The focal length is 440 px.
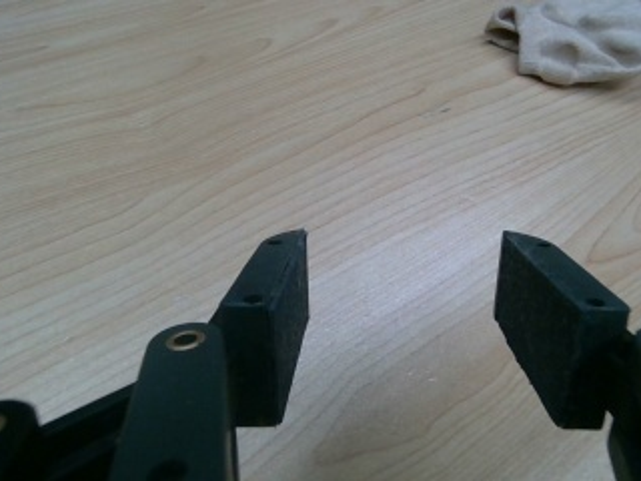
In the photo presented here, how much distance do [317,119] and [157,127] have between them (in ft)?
0.264

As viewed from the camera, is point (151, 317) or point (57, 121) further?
point (57, 121)

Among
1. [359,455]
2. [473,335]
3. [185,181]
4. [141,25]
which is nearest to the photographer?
[359,455]

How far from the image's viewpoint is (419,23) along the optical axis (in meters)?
0.286

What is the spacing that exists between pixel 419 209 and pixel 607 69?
15.6 cm

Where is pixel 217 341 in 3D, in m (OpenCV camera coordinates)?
(-0.016, 0.016, 0.070)

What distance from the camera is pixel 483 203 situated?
0.187 metres

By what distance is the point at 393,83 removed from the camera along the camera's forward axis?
0.244 meters

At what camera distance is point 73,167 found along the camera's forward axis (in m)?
0.212

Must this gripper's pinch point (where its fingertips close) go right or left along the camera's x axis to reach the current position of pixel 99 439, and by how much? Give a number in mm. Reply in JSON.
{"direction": "left", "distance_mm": 53}

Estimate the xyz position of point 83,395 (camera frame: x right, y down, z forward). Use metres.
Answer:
(-0.076, 0.050, 0.147)

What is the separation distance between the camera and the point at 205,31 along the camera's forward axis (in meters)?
0.285

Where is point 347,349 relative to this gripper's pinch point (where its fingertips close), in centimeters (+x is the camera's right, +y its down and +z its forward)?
(-1.1, 3.0, 3.8)

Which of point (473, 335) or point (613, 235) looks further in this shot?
point (613, 235)

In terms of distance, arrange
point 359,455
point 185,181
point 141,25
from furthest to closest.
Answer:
point 141,25
point 185,181
point 359,455

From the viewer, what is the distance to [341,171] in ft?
0.666

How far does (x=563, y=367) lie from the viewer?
0.233 ft

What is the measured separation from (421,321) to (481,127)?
0.388 ft

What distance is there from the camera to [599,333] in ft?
0.217

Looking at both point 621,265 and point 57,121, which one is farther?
point 57,121

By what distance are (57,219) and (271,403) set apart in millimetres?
157

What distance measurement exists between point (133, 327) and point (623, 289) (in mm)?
184

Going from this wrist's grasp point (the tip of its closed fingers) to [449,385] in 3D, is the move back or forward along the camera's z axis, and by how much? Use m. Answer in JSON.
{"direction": "forward", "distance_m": 0.029}

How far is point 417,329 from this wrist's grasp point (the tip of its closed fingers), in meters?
0.050

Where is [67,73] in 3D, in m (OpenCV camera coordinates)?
(-0.142, -0.095, 0.259)

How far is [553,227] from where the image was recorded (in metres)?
0.177
